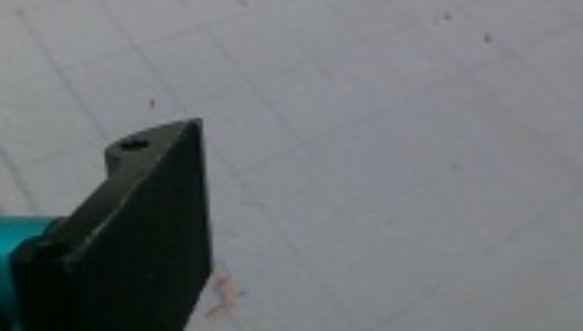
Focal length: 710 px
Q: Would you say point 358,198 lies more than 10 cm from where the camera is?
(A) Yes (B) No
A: A
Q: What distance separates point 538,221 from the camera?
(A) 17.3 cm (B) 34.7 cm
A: A
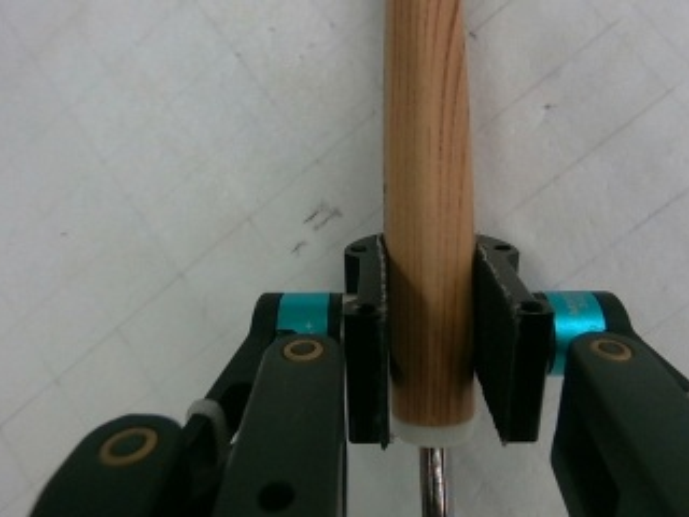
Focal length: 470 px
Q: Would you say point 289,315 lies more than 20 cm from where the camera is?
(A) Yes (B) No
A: B
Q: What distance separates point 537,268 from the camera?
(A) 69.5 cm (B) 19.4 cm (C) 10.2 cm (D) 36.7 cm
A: C
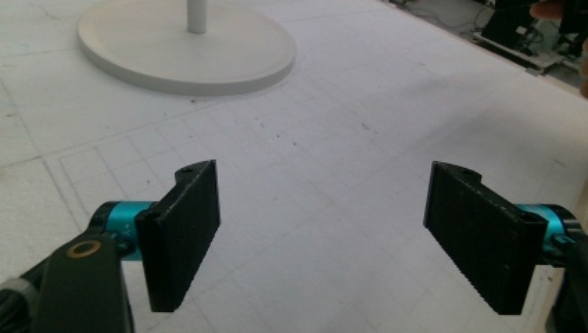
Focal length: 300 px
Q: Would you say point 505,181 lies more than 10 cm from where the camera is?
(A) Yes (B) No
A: A
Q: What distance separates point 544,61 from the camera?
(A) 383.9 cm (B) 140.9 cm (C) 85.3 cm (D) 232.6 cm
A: D
